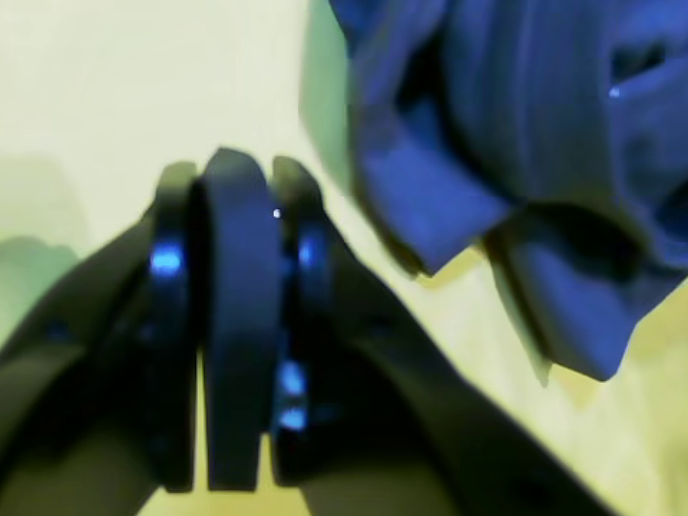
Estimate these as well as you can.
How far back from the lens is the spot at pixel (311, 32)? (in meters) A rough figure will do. Somewhere near 0.21 m.
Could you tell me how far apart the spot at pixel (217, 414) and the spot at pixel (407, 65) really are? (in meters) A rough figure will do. About 0.15 m apart.
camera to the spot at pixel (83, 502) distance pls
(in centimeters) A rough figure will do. About 8 cm.
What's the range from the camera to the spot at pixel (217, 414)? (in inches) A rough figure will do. 4 in, roughly.
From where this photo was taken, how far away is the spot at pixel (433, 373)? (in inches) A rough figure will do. That's 3 in.
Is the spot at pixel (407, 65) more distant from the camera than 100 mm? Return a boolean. true
